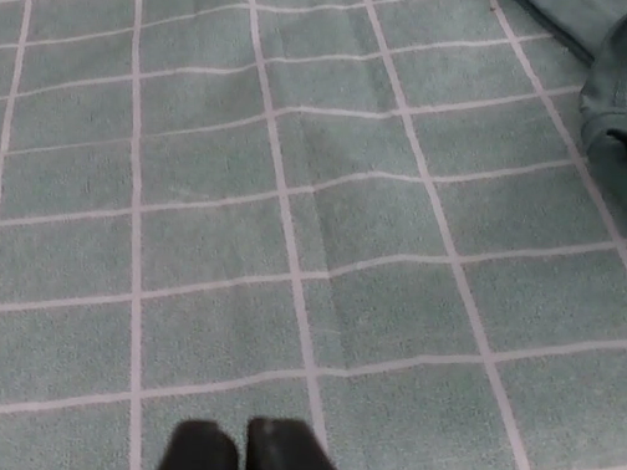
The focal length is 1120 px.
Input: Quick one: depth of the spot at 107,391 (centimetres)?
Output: 30.3 centimetres
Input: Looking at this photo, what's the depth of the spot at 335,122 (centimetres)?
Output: 39.2 centimetres
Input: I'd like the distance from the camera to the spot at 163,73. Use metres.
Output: 0.425 metres
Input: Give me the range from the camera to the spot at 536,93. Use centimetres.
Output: 40.1 centimetres
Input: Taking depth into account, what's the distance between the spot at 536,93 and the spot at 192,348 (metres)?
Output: 0.163 metres
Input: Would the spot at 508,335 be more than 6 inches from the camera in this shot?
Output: yes
